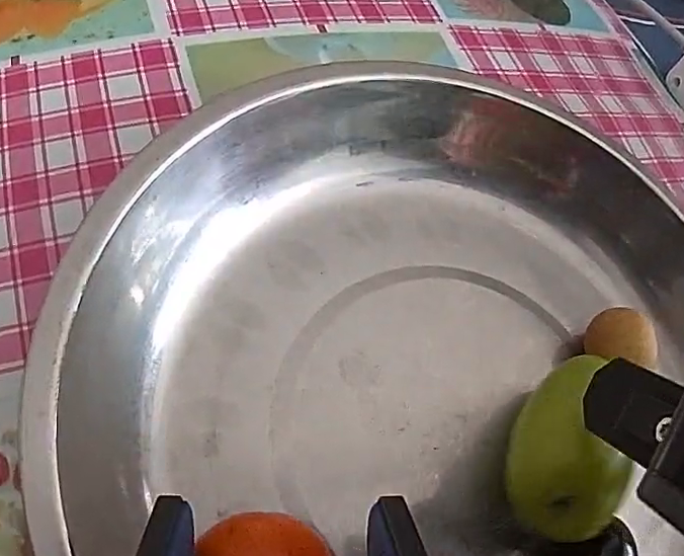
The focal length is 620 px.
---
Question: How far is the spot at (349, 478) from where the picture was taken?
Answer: 0.163 m

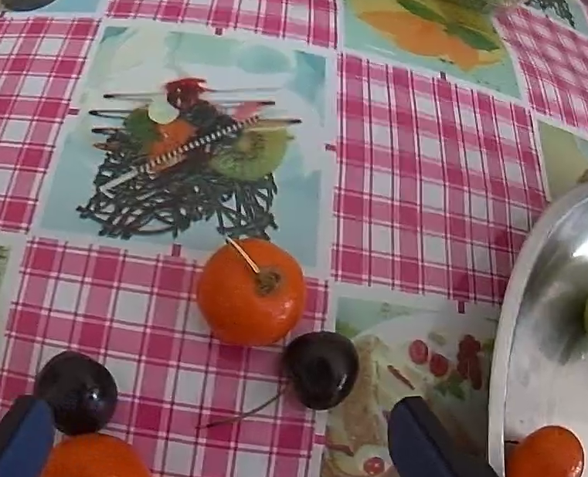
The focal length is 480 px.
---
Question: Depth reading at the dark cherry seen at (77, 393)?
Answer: 0.133 m

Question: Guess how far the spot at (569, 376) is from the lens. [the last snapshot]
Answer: 0.200 m

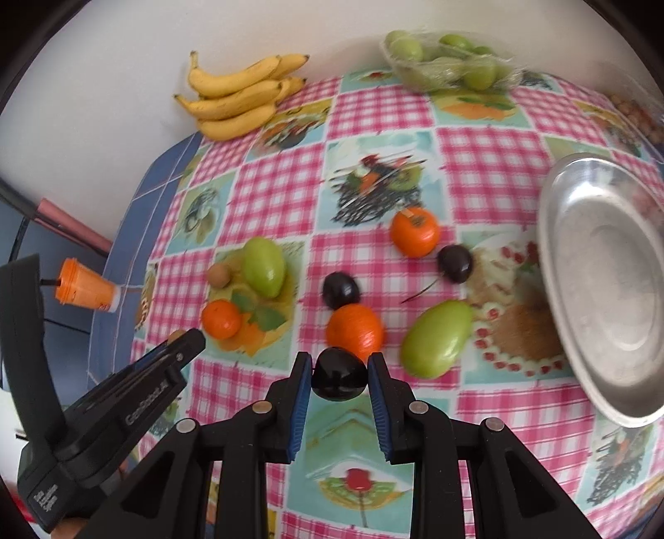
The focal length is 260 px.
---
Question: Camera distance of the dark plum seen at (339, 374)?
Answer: 0.110 m

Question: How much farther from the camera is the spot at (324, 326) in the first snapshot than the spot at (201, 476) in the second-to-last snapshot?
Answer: 0.033 m

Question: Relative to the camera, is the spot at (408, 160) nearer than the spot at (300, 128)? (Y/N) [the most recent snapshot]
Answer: Y

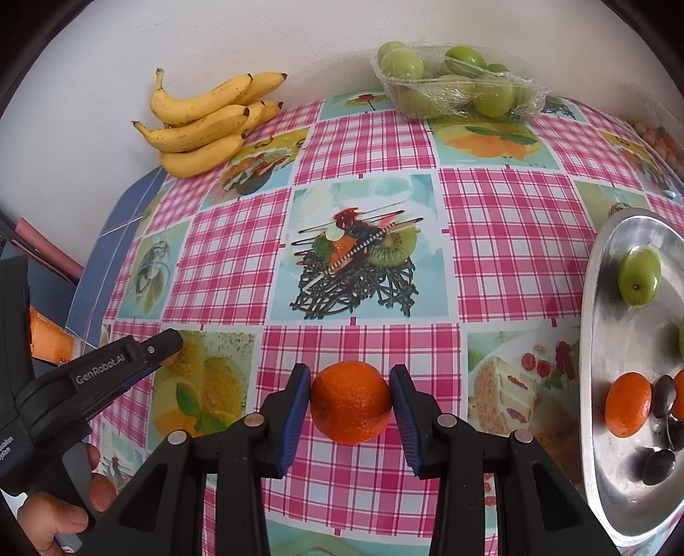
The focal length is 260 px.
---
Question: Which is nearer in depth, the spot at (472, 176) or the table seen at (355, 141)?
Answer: the spot at (472, 176)

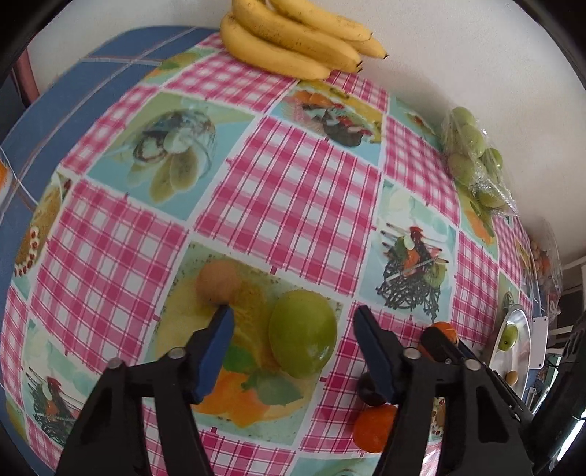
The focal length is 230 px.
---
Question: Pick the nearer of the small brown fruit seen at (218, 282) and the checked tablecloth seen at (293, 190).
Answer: the small brown fruit

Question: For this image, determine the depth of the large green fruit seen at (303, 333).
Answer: 0.110 m

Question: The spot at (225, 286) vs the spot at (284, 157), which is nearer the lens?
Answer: the spot at (225, 286)

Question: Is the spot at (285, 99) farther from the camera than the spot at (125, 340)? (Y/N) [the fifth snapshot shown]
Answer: Y

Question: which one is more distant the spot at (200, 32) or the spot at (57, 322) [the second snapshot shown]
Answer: the spot at (200, 32)

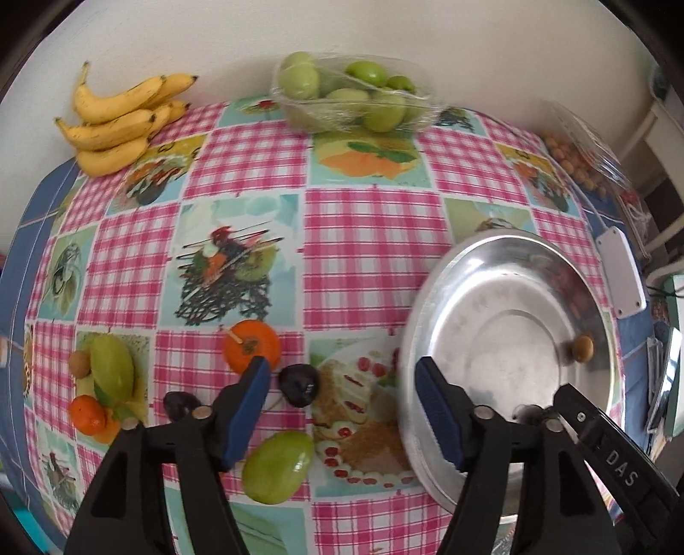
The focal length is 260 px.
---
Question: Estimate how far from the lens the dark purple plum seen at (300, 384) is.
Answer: 0.151 m

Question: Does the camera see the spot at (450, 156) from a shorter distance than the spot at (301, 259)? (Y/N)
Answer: N

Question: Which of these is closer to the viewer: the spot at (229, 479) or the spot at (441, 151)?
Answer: the spot at (229, 479)

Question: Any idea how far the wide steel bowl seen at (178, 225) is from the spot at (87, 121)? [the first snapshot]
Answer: 0.067 m

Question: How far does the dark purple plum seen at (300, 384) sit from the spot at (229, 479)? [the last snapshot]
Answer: 0.096 m

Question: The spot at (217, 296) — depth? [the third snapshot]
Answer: 0.247 m

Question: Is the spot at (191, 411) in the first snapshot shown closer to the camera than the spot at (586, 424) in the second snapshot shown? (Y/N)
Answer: Y

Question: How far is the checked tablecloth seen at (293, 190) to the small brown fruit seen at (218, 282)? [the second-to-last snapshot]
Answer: 0.090 m

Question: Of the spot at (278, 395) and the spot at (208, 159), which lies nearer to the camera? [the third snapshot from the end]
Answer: the spot at (278, 395)

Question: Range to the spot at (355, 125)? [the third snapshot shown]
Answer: 0.253 m

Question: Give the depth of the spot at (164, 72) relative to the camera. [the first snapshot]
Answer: 0.219 m

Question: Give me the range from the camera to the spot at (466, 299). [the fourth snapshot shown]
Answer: 0.141 m

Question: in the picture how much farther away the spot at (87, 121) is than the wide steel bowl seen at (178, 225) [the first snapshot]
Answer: 0.032 m

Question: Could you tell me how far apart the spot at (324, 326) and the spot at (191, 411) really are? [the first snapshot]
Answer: 0.047 m

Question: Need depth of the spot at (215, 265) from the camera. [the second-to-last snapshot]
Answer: 0.123 m

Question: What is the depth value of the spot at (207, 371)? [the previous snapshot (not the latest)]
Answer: 0.071 m

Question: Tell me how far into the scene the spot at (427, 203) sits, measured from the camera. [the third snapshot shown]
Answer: 0.197 m

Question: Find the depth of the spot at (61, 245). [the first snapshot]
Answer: 0.177 m

